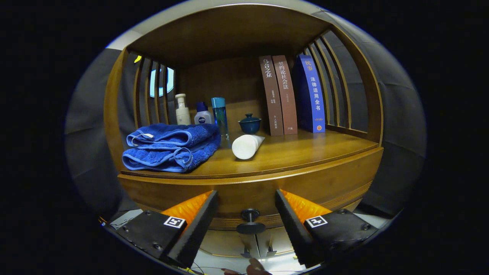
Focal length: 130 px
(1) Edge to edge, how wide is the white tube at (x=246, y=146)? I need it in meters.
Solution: It's about 0.037 m across.
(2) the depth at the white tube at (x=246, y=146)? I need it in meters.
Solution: Estimated at 0.188 m.
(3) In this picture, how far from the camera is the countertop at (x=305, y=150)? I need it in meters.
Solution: Somewhere near 0.191 m.
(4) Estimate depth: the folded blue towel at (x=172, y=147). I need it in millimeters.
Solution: About 181 mm.
